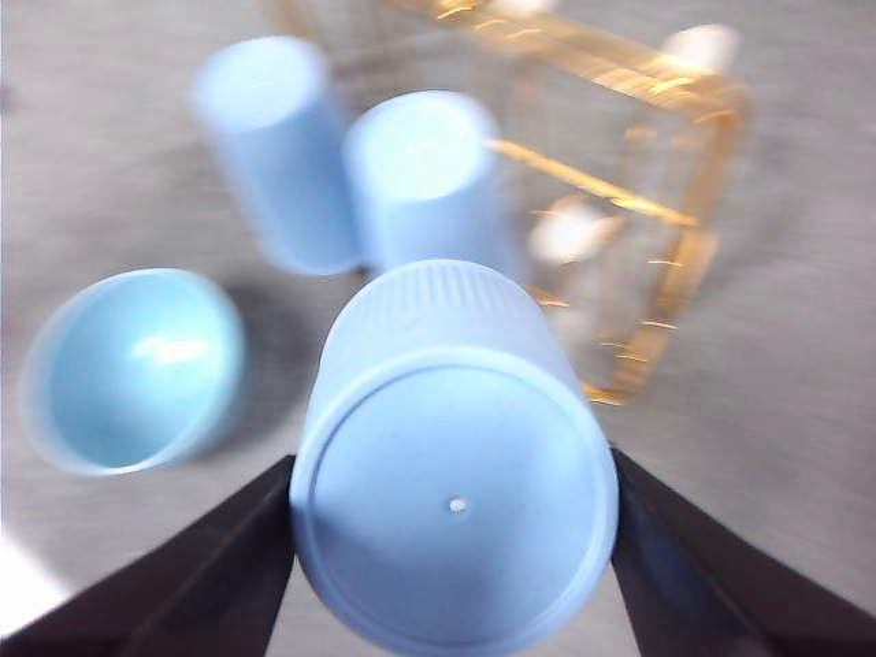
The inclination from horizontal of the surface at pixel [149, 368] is 24°.
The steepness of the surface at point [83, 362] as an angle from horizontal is 67°.
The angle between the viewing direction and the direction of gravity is 25°.
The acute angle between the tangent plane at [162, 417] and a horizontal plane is 12°.
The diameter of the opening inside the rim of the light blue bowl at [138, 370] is 110 millimetres.
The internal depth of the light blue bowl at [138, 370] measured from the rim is 50 millimetres.
